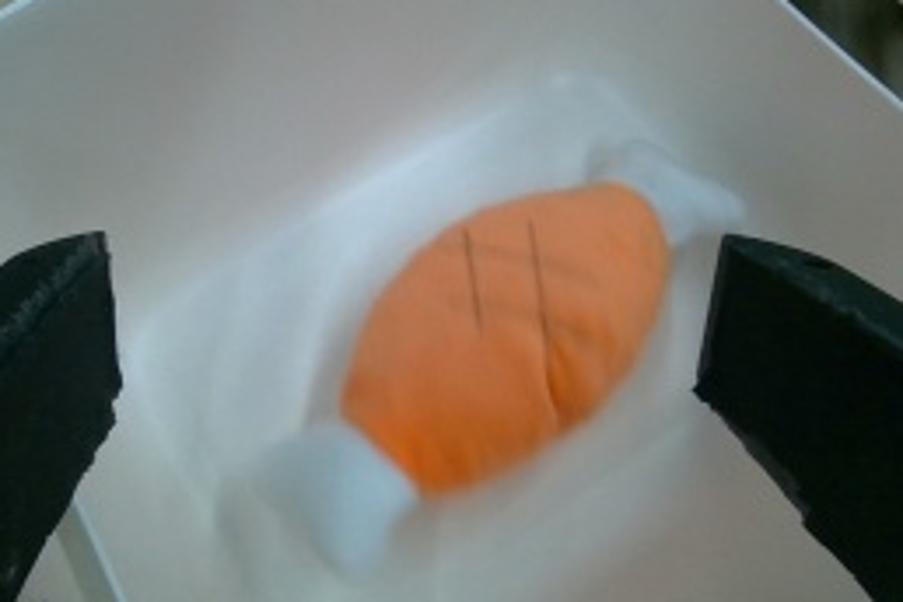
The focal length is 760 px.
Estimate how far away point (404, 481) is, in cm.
23.7
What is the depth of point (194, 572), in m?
0.24
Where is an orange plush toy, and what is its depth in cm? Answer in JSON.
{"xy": [512, 330], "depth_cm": 24.0}
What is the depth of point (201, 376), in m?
0.27
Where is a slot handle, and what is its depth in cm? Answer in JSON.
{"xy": [873, 22], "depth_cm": 32.6}
